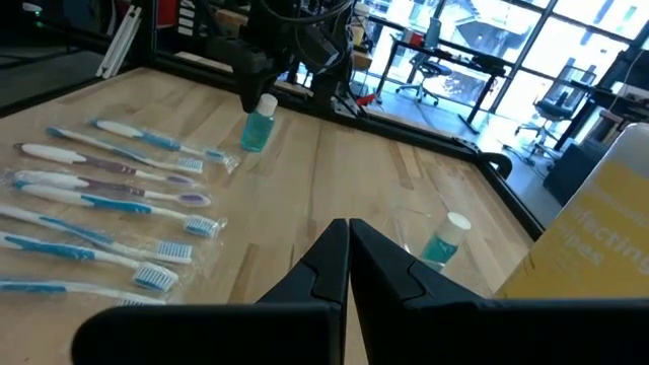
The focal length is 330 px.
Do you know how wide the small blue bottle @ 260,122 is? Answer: 3.4 cm
